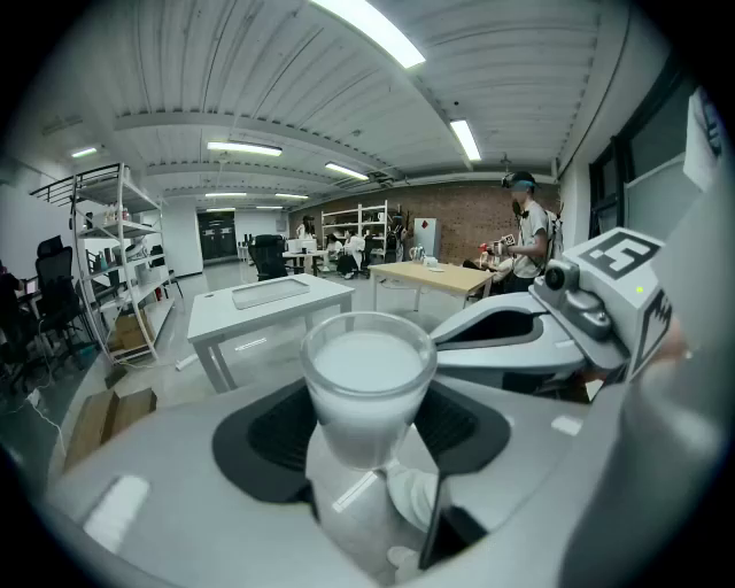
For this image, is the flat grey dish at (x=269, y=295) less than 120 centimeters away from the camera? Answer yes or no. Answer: yes
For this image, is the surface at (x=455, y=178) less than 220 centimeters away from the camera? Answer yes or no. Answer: no
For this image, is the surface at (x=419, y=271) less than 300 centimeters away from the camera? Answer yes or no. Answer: yes
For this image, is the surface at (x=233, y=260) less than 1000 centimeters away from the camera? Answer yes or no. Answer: yes
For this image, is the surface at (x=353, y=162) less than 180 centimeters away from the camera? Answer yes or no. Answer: no
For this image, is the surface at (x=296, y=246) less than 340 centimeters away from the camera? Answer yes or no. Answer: yes
